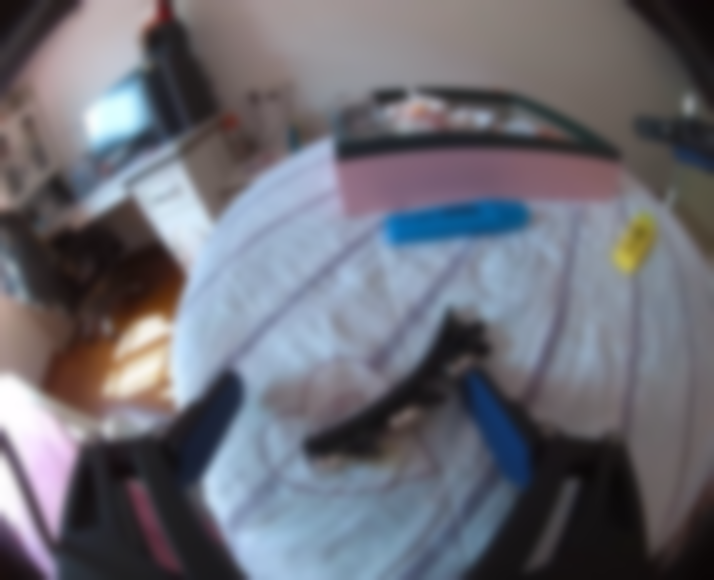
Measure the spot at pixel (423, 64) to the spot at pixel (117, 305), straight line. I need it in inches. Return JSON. {"answer_in": 91.7}
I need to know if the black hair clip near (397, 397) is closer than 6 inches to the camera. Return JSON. {"answer": true}
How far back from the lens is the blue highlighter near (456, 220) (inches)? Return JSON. {"answer_in": 6.3}
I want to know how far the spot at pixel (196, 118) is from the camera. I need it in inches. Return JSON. {"answer_in": 33.5}
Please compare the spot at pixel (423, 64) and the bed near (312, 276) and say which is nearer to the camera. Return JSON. {"answer": "bed near (312, 276)"}
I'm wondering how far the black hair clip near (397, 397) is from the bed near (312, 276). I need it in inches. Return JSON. {"answer_in": 3.5}
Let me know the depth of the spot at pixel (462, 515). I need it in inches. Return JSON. {"answer_in": 2.7}
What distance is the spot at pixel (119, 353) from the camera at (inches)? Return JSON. {"answer_in": 43.3}
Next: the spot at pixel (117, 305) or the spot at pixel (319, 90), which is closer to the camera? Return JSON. {"answer": "spot at pixel (319, 90)"}
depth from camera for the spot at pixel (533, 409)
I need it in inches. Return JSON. {"answer_in": 3.5}
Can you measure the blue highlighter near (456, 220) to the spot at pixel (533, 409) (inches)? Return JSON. {"answer_in": 4.7}
